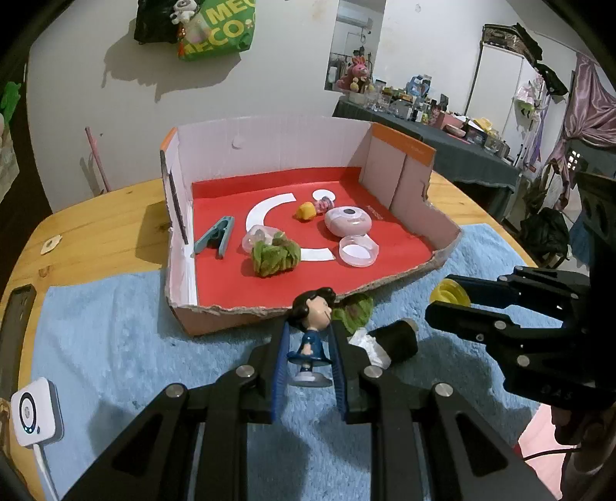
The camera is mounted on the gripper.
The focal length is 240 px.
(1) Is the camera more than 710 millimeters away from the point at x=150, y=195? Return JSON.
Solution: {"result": false}
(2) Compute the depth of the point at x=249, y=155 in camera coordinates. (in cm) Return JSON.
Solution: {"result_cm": 28.5}
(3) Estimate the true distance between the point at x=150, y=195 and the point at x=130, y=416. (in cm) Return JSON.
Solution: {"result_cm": 33.8}
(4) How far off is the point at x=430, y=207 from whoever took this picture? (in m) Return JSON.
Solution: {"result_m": 0.252}
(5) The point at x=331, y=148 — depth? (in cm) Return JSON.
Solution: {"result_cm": 31.9}
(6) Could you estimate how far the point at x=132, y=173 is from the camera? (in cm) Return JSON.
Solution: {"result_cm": 105.1}
